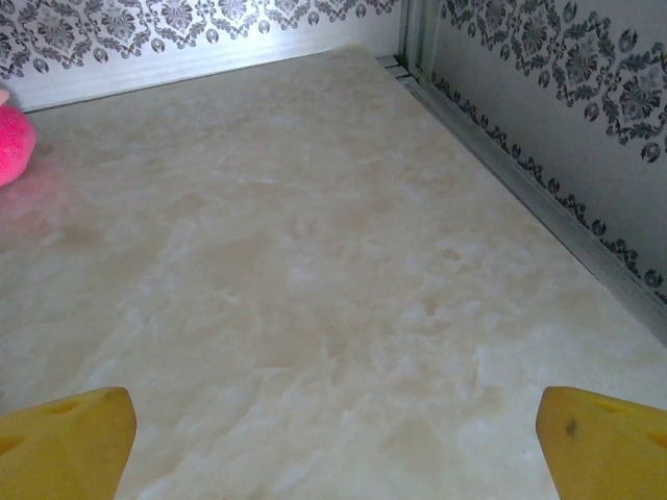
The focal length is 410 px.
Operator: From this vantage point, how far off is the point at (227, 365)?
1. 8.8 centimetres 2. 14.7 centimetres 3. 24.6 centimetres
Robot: 3
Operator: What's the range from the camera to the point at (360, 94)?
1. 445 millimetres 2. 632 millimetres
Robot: 1
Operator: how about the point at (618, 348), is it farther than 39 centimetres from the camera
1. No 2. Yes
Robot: 1
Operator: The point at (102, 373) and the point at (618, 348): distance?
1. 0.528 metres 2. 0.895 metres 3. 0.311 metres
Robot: 3
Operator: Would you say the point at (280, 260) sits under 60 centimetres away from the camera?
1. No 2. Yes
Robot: 2
